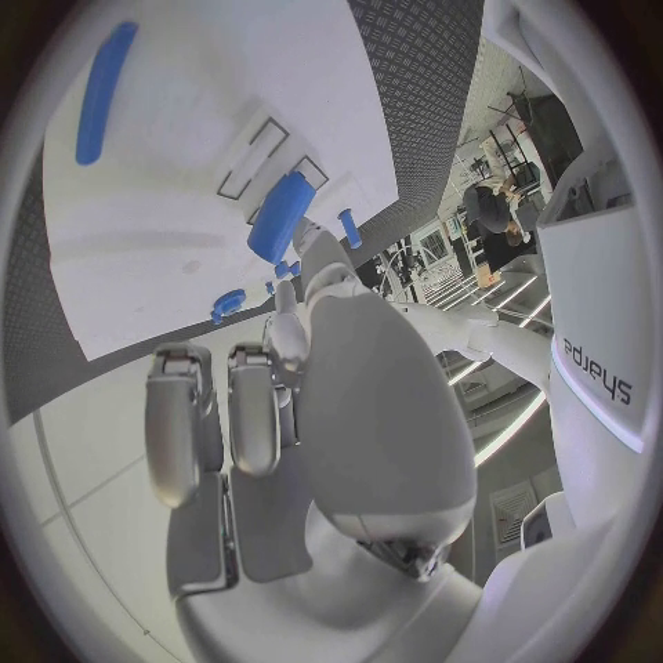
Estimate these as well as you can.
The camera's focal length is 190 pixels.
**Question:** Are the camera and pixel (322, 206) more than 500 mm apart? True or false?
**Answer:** False.

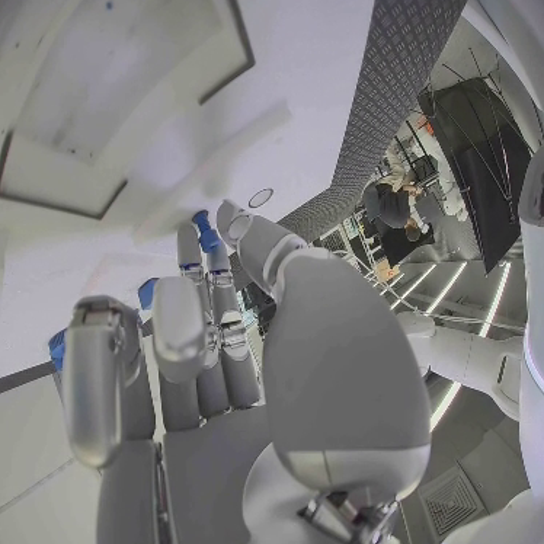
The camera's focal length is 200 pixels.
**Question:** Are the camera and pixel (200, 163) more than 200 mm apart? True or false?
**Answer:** False.

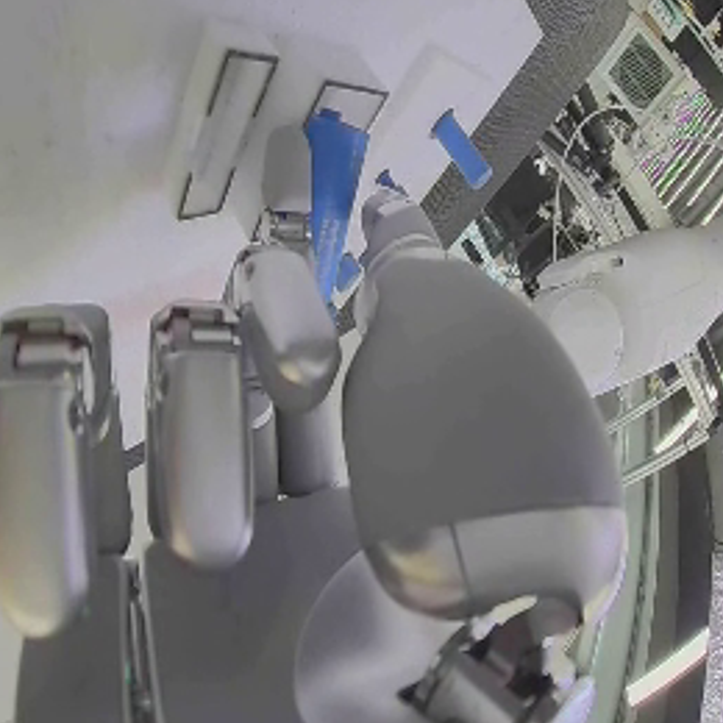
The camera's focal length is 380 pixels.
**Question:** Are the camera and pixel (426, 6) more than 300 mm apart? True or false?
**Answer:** False.

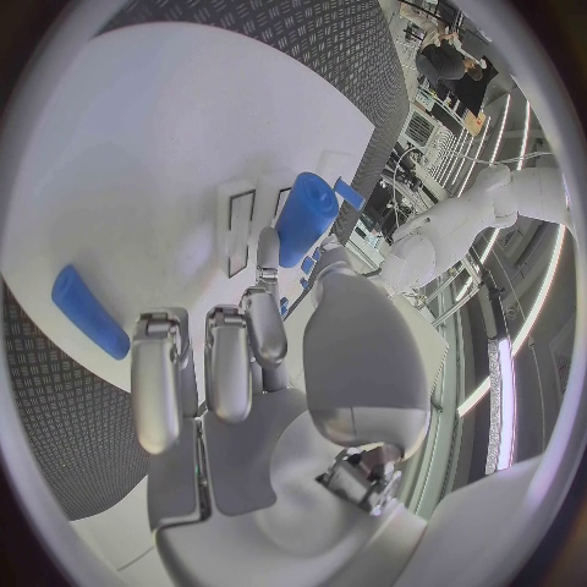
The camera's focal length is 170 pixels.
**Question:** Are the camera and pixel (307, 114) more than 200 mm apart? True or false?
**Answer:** False.

